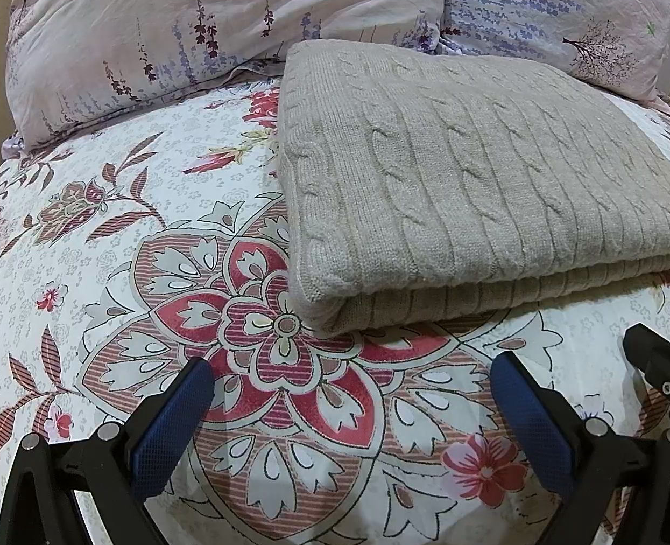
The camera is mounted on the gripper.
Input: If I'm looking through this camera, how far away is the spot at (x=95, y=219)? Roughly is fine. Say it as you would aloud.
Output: Seventeen centimetres
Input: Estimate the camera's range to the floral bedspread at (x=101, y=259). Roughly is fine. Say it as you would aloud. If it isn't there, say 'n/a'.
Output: Fifteen centimetres
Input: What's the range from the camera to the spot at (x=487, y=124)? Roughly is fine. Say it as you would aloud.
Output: Eleven centimetres
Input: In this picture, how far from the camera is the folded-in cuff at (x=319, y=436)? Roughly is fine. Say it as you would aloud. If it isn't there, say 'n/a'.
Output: n/a
